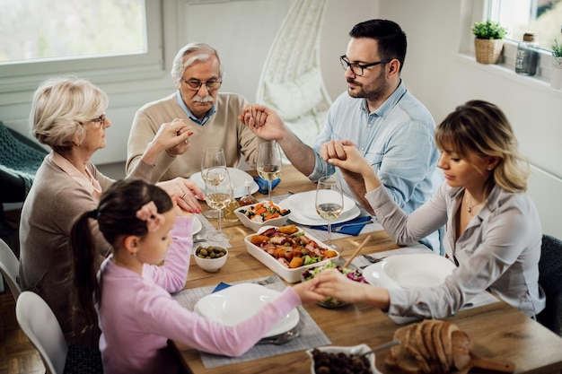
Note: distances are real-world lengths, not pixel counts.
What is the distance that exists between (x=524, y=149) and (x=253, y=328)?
2527 millimetres

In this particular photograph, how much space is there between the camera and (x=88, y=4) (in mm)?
4395

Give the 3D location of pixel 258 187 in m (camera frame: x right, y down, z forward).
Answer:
(-0.09, 0.00, 2.83)

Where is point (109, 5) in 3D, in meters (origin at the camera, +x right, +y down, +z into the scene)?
(-1.10, -1.16, 4.45)

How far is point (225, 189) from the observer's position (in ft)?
7.70

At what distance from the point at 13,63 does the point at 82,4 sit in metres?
0.57

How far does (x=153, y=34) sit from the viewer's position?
14.7 feet

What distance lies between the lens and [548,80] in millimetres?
3574

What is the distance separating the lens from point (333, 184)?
223 centimetres

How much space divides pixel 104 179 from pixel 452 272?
1.47 meters

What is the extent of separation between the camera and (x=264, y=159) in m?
2.57

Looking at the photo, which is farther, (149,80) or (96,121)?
(149,80)

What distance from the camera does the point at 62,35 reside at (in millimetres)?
4387

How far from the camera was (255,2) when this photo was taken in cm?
466

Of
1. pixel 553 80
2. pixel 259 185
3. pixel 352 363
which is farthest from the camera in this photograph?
pixel 553 80

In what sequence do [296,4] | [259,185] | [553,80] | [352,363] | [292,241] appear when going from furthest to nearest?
1. [296,4]
2. [553,80]
3. [259,185]
4. [292,241]
5. [352,363]

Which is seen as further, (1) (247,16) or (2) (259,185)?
(1) (247,16)

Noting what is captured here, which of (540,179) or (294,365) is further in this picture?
(540,179)

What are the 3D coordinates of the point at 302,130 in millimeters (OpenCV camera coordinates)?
(136, -365, 4480)

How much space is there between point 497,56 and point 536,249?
210 centimetres

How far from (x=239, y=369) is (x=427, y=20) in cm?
337

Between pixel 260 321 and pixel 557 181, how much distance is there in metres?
2.26

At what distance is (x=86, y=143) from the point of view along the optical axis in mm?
2426
